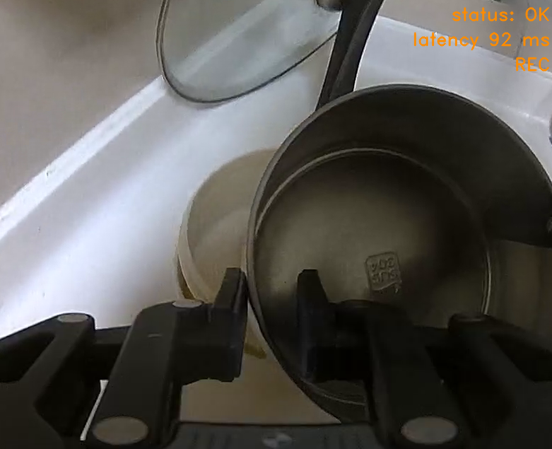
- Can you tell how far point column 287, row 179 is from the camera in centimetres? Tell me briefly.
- It's about 18.8 centimeters away.
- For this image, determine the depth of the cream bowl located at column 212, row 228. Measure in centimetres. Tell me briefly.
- Estimated at 28.3 centimeters.
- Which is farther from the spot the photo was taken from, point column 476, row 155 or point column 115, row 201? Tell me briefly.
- It's point column 115, row 201.
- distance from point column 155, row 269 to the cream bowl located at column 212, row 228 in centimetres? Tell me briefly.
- Around 9.0 centimeters.
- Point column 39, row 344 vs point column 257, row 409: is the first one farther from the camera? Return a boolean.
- false
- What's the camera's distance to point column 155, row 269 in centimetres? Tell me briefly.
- It's 35.3 centimeters away.
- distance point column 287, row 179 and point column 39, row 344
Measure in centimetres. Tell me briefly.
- Roughly 11.8 centimeters.
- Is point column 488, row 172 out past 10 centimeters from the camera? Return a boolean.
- true
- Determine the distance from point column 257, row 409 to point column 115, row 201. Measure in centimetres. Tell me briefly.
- Estimated: 19.1 centimeters.
